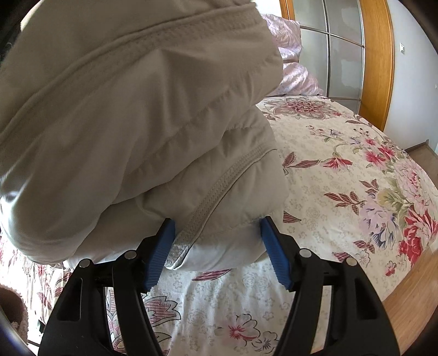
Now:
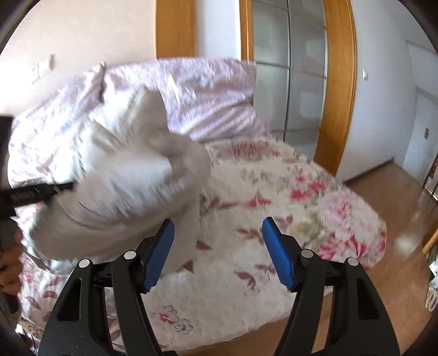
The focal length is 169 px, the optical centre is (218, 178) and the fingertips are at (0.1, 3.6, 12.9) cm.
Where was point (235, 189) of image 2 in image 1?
[309, 146]
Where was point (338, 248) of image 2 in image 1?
[419, 223]
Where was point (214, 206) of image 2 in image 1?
[290, 165]
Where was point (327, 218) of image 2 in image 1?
[404, 187]
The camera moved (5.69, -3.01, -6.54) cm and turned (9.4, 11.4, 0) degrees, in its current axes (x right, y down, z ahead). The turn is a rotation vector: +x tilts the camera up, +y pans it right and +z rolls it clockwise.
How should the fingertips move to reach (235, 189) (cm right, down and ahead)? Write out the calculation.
Same point in image 1: (309, 146)
Lens distortion: too large to triangulate
Estimated depth ≈ 31.9 cm
Right of the camera = (x − centre x) × depth / focal length = (235 − 218) × 31.9 / 169 = 3.2 cm
Down from the camera = (y − centre y) × depth / focal length = (189 − 178) × 31.9 / 169 = 2.1 cm
Offset = (right, down, depth) − fingertips = (3.2, 2.1, 31.9) − (0.1, 3.6, 12.9) = (3.1, -1.5, 19.0) cm
Between the fingers? no
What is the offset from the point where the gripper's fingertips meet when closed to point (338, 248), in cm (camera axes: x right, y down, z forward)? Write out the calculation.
Same point in image 1: (419, 223)
Lens distortion: too large to triangulate
Estimated depth ≈ 18.8 cm
Right of the camera ≈ 18.0 cm
Down from the camera ≈ 10.5 cm
Offset = (right, down, depth) − fingertips = (18.0, 10.5, 18.8) − (0.1, 3.6, 12.9) = (17.9, 6.9, 5.9) cm
Between the fingers? no
